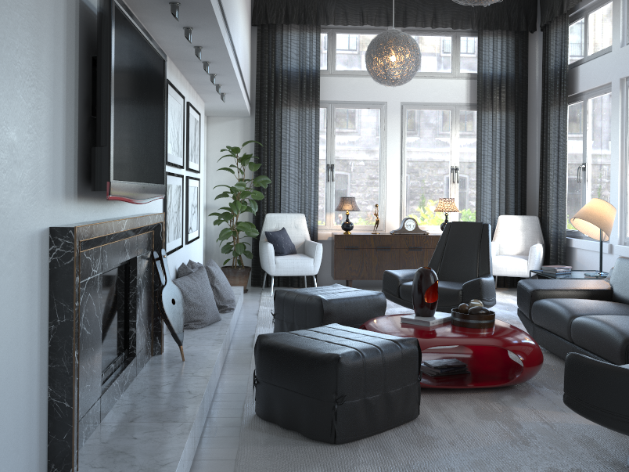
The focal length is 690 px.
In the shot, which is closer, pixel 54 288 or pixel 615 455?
pixel 54 288

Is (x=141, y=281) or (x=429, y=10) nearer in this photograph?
(x=141, y=281)

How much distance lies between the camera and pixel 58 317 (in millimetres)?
2141

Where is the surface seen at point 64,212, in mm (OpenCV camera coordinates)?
(-816, -77, 2270)

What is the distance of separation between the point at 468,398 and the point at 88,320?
197 centimetres

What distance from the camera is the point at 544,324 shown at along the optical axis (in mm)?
4483

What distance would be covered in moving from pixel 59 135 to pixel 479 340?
235 cm

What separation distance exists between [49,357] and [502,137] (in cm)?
647

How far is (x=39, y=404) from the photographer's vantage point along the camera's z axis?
208cm

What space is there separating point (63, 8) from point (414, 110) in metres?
5.97

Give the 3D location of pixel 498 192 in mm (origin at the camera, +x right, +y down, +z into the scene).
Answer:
(2081, -487, 7798)

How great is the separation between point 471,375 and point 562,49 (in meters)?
4.43

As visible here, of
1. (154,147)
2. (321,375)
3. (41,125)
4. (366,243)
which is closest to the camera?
(41,125)

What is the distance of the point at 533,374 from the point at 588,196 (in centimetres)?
373

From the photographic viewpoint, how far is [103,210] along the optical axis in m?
2.78

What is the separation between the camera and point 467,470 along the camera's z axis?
264 centimetres

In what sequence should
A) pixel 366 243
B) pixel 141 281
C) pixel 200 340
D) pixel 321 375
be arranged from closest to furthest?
pixel 321 375 < pixel 141 281 < pixel 200 340 < pixel 366 243

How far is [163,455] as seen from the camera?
2349mm

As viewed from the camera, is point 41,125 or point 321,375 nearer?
point 41,125

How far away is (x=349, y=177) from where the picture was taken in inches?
308

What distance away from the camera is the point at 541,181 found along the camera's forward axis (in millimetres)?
7599

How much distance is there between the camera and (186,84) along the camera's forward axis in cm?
521

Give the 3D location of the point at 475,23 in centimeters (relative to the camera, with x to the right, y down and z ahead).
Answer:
(180, -238, 763)
